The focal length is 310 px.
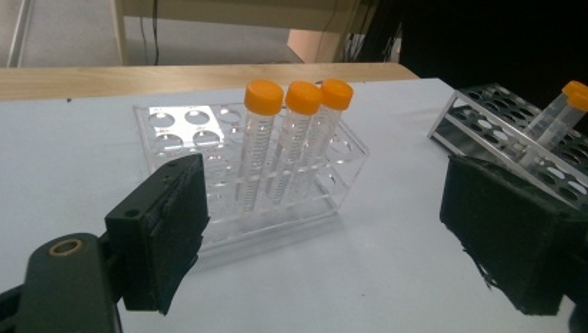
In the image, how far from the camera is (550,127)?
0.32 metres

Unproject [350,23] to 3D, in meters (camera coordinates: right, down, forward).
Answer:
(0.314, -0.795, 1.717)

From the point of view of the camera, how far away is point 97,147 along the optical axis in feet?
0.88

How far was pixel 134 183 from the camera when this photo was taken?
0.25 metres

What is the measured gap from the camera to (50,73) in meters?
0.36

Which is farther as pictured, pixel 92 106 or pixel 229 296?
pixel 92 106

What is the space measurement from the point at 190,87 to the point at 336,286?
0.31 m

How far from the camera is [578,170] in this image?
0.29 meters

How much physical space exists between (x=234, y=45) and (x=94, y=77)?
190.9cm

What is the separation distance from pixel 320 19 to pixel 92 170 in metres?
1.62

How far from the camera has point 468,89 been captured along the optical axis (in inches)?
15.27

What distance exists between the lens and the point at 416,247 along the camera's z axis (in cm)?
27.4

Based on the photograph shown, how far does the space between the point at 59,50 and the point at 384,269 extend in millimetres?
1973

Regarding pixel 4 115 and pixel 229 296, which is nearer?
pixel 229 296

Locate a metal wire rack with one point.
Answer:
(504, 127)

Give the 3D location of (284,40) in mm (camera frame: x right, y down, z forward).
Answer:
(-73, -985, 2418)

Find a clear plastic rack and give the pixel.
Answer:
(254,203)

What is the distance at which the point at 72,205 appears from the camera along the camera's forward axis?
222 millimetres

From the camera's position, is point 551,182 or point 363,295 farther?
point 551,182
